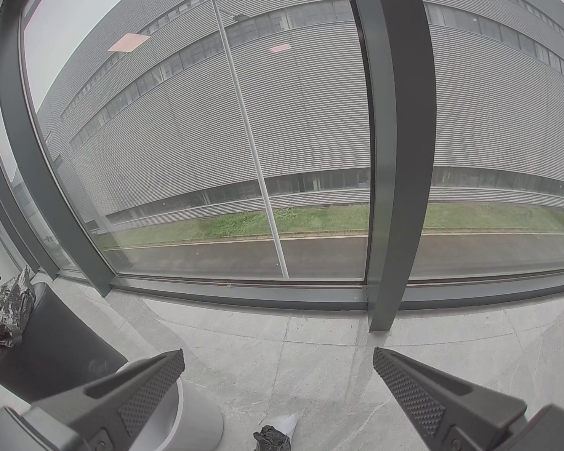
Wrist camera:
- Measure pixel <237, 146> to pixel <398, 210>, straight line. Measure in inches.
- approx 15.5 inches
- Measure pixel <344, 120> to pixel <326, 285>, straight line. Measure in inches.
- approx 19.6 inches
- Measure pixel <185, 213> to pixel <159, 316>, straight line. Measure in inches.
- approx 19.1 inches
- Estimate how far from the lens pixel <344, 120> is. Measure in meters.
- Pixel <344, 120> sits about 0.407 meters away.
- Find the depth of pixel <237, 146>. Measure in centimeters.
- That's 48.5 centimeters.
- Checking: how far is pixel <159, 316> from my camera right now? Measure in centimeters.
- 72.0 centimeters or so.
